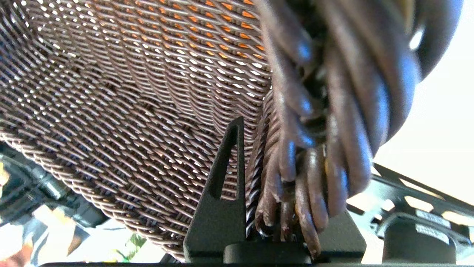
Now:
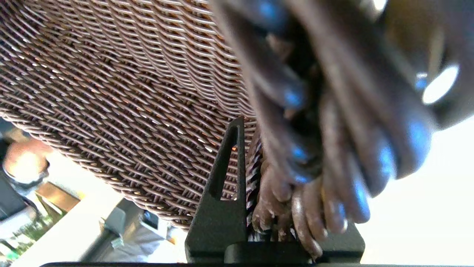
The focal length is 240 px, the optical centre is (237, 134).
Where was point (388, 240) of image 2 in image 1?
out of view
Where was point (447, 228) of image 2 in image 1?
out of view
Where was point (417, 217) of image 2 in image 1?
out of view
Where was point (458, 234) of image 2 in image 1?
out of view
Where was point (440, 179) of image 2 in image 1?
out of view
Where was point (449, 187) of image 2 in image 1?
out of view
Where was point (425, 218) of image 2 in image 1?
out of view
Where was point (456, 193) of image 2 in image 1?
out of view
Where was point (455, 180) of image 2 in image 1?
out of view
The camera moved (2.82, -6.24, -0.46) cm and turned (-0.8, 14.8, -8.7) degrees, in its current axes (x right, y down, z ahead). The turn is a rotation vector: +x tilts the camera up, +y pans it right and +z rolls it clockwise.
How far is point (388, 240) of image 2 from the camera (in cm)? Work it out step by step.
Match in image 1: out of view, so can't triangulate
Depth by eye ≈ 38.6 cm
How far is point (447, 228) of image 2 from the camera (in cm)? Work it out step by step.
Match in image 1: out of view, so can't triangulate
Depth by eye ≈ 34.1 cm
